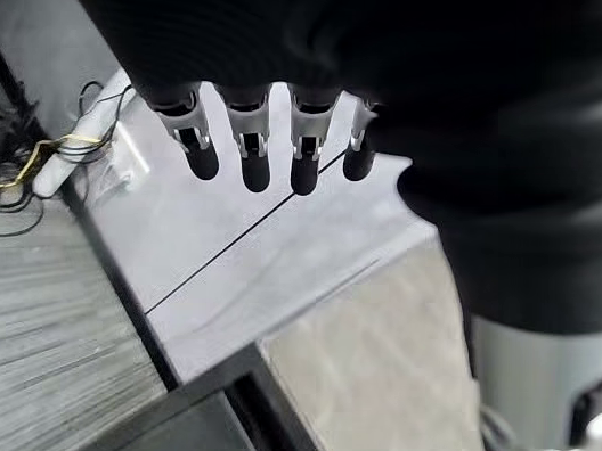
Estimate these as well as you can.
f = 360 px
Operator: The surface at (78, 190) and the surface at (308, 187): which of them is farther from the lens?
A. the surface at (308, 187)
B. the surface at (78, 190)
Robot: B
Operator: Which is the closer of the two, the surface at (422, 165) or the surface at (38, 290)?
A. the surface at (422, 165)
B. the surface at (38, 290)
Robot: A
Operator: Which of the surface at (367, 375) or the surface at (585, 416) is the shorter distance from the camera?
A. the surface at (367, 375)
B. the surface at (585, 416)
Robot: B
